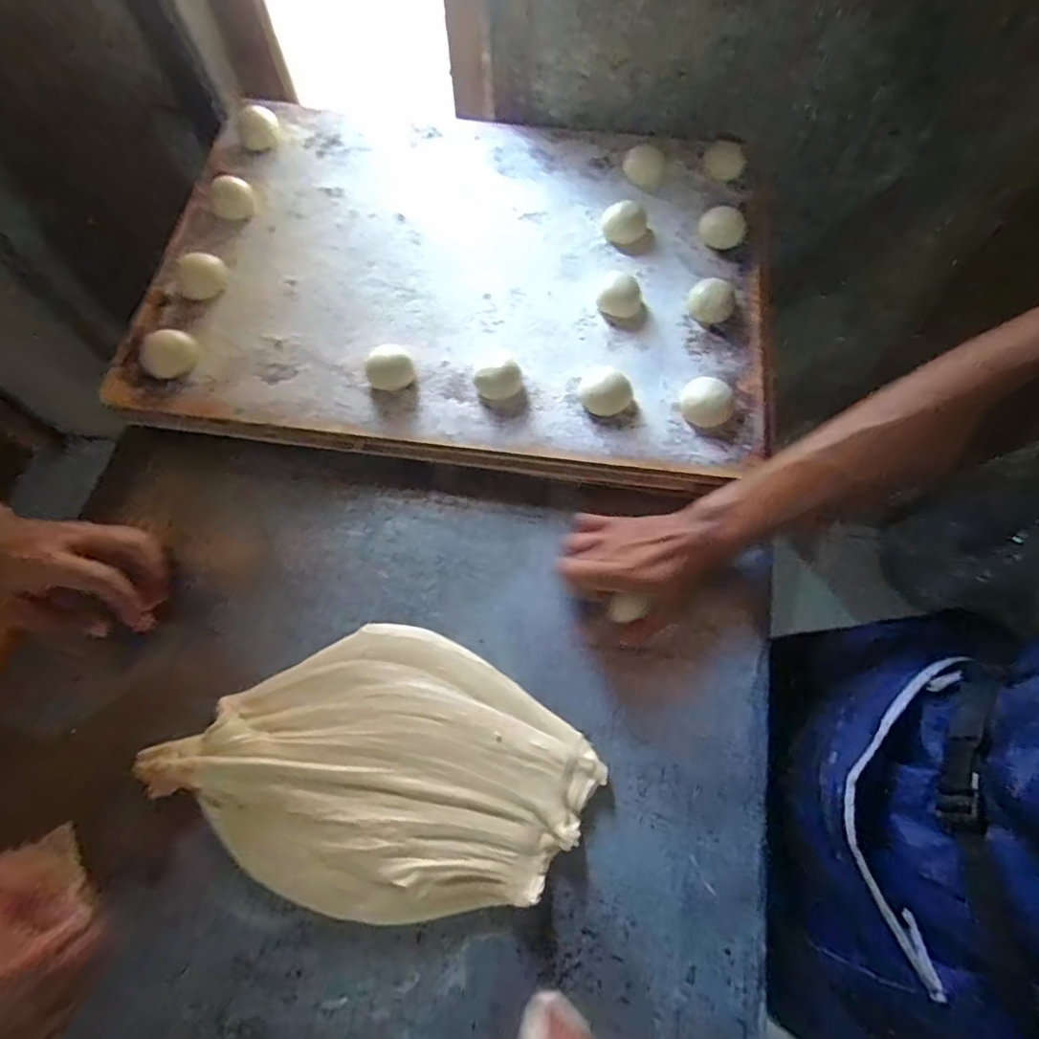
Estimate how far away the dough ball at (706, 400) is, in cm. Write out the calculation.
Edge pixels: (678, 403), (735, 403)
Actual size ≈ 5.0 cm
Apparent size = 735 − 678 = 57 px
Focal length ≈ 570 px
Distance from the camera = focal length × actual size ÷ apparent size = 570 × 5.0 ÷ 57 = 50.0 cm
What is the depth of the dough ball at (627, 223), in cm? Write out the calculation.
Edge pixels: (600, 224), (648, 224)
Actual size ≈ 4.7 cm
Apparent size = 648 − 600 = 48 px
Distance from the camera = focal length × actual size ÷ apparent size = 570 × 4.7 ÷ 48 = 55.8 cm
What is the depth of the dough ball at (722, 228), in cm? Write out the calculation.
Edge pixels: (697, 229), (747, 229)
Actual size ≈ 5.0 cm
Apparent size = 747 − 697 = 50 px
Distance from the camera = focal length × actual size ÷ apparent size = 570 × 5.0 ÷ 50 = 57.0 cm
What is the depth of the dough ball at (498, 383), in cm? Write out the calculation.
Edge pixels: (473, 380), (523, 381)
Actual size ≈ 4.4 cm
Apparent size = √((523 − 473)² + (381 − 380)²) = 50 px
Distance from the camera = focal length × actual size ÷ apparent size = 570 × 4.4 ÷ 50 = 50.2 cm
